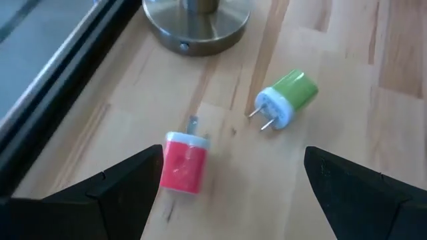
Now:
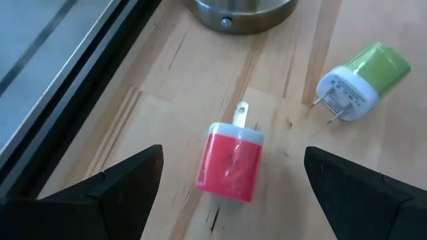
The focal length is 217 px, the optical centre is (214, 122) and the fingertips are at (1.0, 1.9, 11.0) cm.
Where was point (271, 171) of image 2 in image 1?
[219, 170]
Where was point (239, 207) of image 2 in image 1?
[192, 200]
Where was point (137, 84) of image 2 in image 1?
[105, 97]
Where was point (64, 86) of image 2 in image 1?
[39, 96]
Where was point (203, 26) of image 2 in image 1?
[165, 48]
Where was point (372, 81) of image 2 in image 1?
[291, 99]
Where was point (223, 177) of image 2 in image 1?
[175, 175]
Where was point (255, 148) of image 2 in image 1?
[201, 152]
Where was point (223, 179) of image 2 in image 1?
[175, 177]
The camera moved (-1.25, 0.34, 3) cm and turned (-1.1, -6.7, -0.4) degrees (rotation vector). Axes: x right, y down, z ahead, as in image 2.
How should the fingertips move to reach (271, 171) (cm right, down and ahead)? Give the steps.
Match in image 1: (219, 170)
Lens distortion: small
With the camera's turn undone = (219, 170) rotated by (1.1, 6.7, 0.4) degrees = (244, 166)
Shift in x = 244 - 271 = -27 px
Pixels from centre = 244 - 214 = 30 px
Depth = (focal length × move right - pixels from centre × move ahead) / shift = (217 × (-1.25) - 30 × 3) / (-27) = (-271.25 - 90) / (-27) = -361.25 / (-27) = 13.4 cm
Right of the camera = (x - centre x) × depth / focal length = (271 - 214) × 13.4 / 217 = 3.5 cm
Down from the camera = (y - centre y) × depth / focal length = (171 - 122) × 13.4 / 217 = 3.0 cm
Offset = (right, down, depth) - fingertips = (3.5, 3.0, 13.4) - (1.0, 1.9, 11.0) = (2.5, 1.1, 2.4) cm
If I closed now, would that point be between the fingertips? no
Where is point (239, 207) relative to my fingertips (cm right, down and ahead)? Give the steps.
Match in image 1: (192, 200)
Lens distortion: small
With the camera's turn undone = (192, 200) rotated by (1.1, 6.7, 0.4) degrees = (217, 195)
Shift in x = 217 - 239 = -22 px
Pixels from centre = 217 - 214 = 3 px
Depth = (focal length × move right - pixels from centre × move ahead) / shift = (217 × (-1.25) - 3 × 3) / (-22) = (-271.25 - 9) / (-22) = -280.25 / (-22) = 12.7 cm
Right of the camera = (x - centre x) × depth / focal length = (239 - 214) × 12.7 / 217 = 1.5 cm
Down from the camera = (y - centre y) × depth / focal length = (207 - 122) × 12.7 / 217 = 5.0 cm
Offset = (right, down, depth) - fingertips = (1.5, 5.0, 12.7) - (1.0, 1.9, 11.0) = (0.5, 3.1, 1.7) cm
If I closed now, would that point be between the fingertips? no
